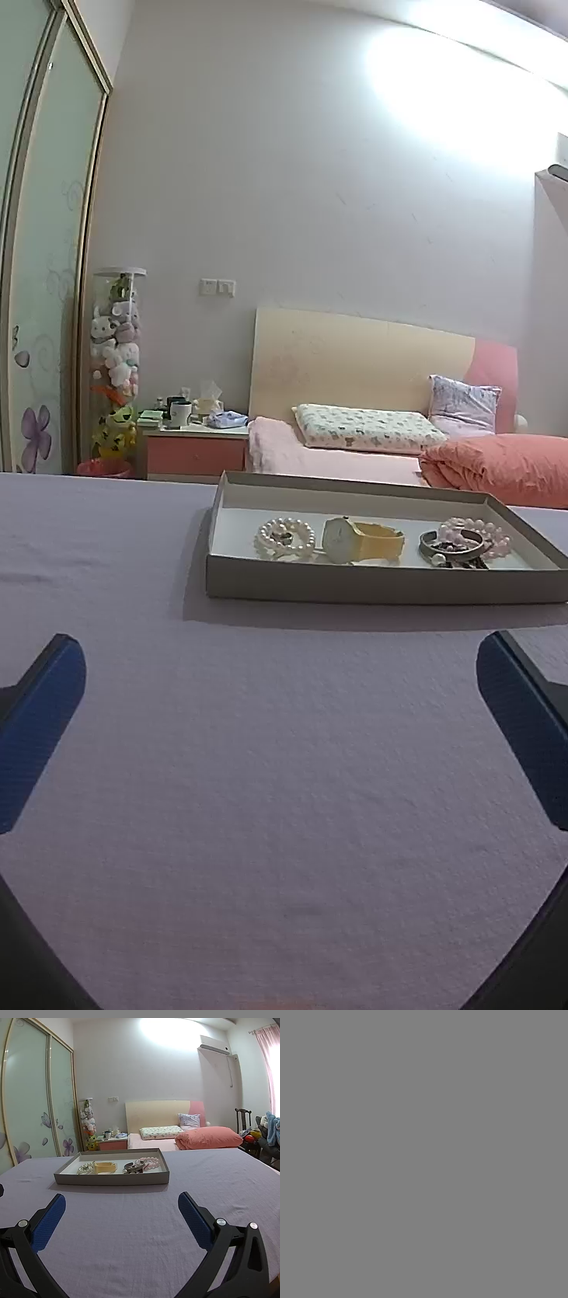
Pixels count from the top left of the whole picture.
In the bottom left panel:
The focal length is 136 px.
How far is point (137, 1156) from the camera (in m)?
0.514
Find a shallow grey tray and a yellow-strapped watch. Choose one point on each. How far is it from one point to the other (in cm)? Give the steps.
Shallow grey tray: at (111, 1180), depth ≈ 34.0 cm
Yellow-strapped watch: at (105, 1167), depth ≈ 40.2 cm
Difference in the image plane ≈ 3.6 cm
Depth difference = 40.2 - 34.0 = 6.2 cm
Distance = √(difference in the image plane² + depth difference²) = √(3.6² + 6.2²) = 7.2 cm
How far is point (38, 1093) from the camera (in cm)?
123.4
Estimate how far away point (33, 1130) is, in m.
1.189
